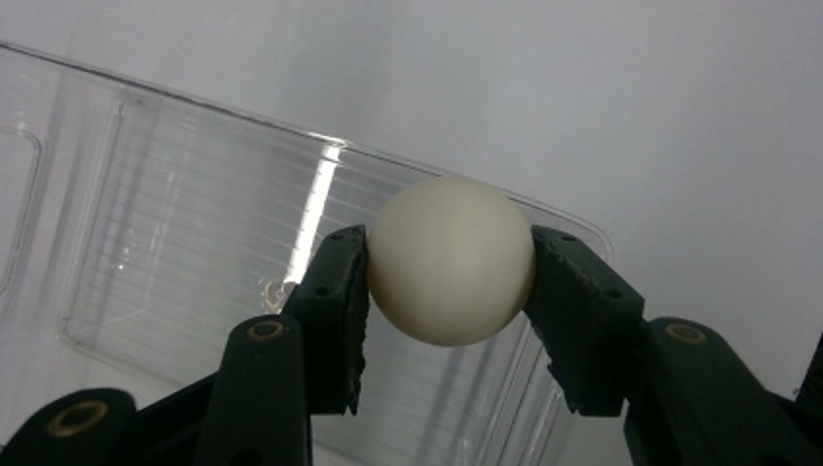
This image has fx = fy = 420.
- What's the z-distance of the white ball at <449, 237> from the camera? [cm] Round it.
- About 8 cm.
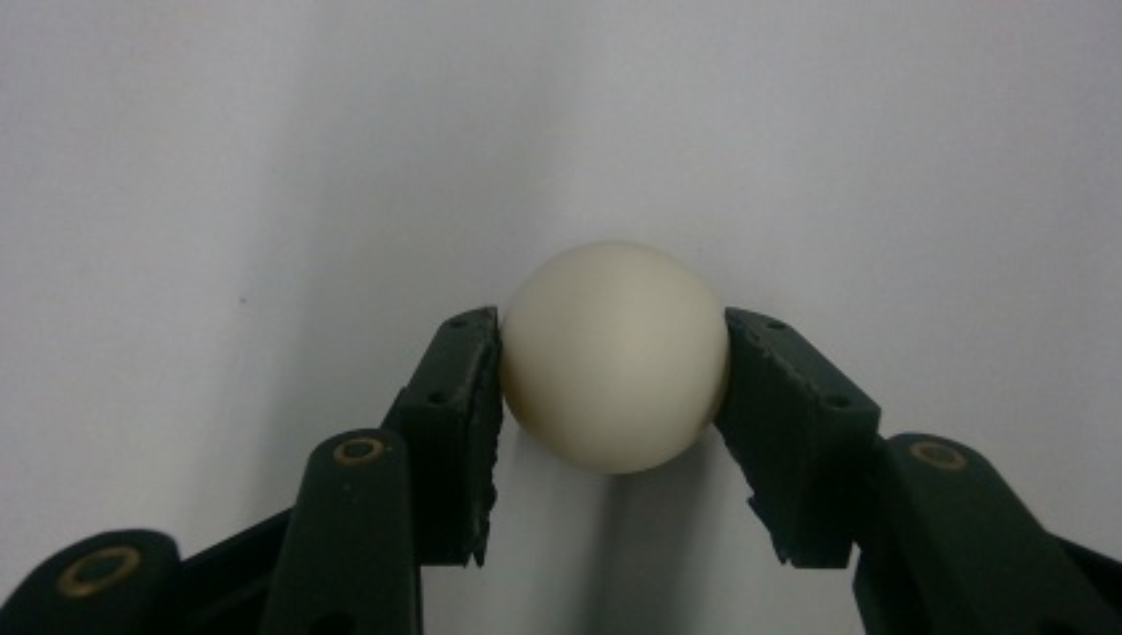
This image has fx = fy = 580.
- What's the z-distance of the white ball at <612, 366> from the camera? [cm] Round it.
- About 8 cm.
